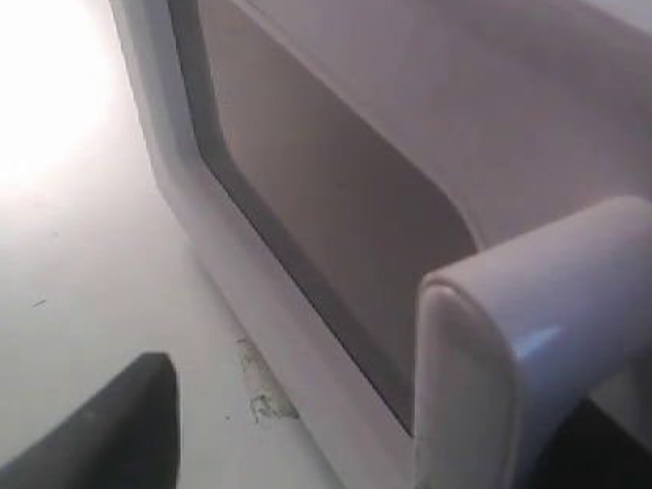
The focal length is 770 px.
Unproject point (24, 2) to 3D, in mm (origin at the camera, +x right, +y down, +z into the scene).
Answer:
(-255, -205, 658)

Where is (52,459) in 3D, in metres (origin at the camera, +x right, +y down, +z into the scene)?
(-0.030, 0.023, 0.087)

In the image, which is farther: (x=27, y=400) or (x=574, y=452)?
(x=27, y=400)

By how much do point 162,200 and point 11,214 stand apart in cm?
8.6

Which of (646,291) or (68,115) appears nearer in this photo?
(646,291)

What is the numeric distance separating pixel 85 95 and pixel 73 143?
0.057m

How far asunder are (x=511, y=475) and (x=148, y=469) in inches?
1.75

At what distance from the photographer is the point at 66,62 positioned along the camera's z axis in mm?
577

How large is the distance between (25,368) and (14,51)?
0.316 metres

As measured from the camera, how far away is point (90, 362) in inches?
14.74

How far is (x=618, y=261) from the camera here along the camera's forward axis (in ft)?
0.297

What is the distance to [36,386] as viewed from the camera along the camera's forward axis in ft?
1.204

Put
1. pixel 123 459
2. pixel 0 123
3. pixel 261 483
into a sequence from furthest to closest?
1. pixel 0 123
2. pixel 261 483
3. pixel 123 459

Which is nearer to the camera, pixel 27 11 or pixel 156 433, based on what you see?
pixel 156 433

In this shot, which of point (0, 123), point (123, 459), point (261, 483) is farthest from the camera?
point (0, 123)

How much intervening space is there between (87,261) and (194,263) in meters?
0.059

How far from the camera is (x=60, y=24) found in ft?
2.044

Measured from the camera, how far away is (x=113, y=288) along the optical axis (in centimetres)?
40.8

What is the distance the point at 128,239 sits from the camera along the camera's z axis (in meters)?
0.434

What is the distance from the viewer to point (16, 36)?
612 millimetres

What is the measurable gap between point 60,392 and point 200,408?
6.7cm

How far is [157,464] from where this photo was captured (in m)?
0.104

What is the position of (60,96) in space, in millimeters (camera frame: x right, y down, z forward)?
(-185, -103, 544)
